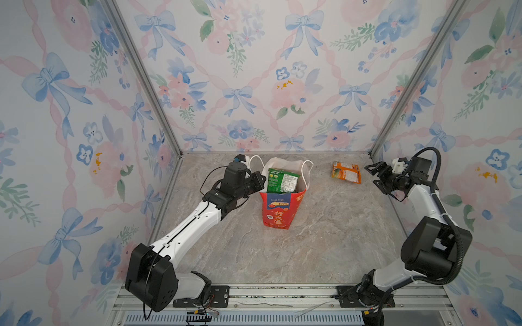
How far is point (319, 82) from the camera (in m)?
0.945
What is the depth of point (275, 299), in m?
0.756
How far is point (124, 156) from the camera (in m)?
0.778
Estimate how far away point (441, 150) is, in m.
0.785
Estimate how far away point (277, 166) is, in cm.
88.1
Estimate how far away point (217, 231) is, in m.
0.916
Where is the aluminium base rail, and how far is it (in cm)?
(251, 304), 74.0 cm
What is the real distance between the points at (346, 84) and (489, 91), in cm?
48.0
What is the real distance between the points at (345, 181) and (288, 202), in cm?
47.4
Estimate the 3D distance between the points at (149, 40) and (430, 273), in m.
1.186
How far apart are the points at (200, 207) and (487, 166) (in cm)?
85.6
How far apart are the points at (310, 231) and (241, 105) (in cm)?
70.2
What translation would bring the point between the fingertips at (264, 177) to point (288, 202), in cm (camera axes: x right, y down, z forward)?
8.8, 9.5, -2.8
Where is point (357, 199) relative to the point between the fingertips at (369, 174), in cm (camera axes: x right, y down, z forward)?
1.0, 13.0, 14.2
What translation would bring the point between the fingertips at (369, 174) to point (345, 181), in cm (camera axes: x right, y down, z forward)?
-2.8, 3.9, 20.2
